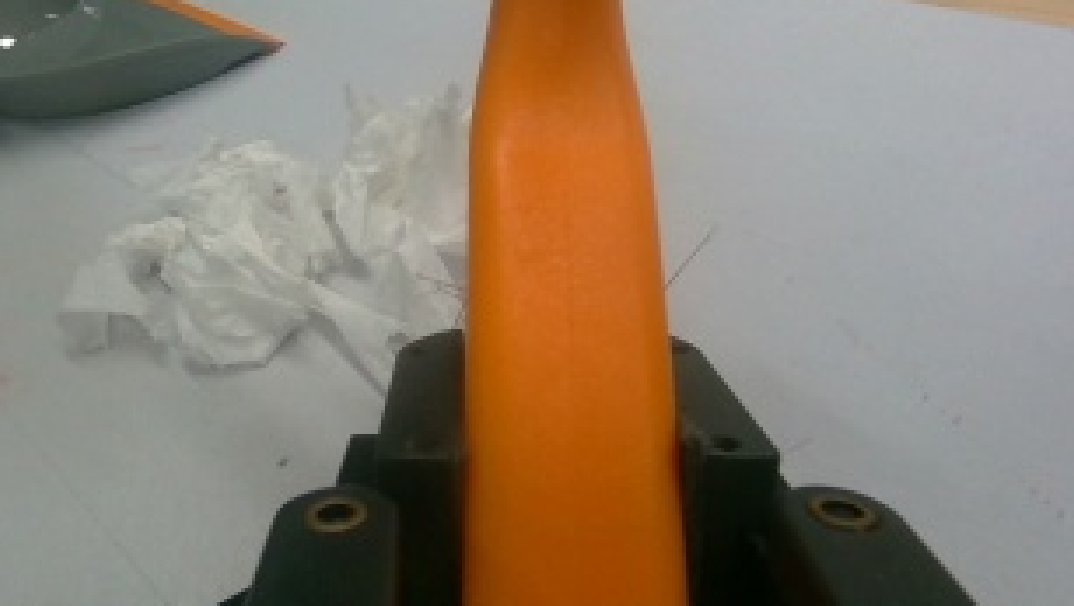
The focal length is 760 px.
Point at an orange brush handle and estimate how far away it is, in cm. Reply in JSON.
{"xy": [575, 558], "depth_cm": 7.3}
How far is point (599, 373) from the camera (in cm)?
8.1
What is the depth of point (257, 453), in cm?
21.4
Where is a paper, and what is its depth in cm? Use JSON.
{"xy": [288, 246], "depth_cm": 26.8}
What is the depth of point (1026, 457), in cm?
18.5
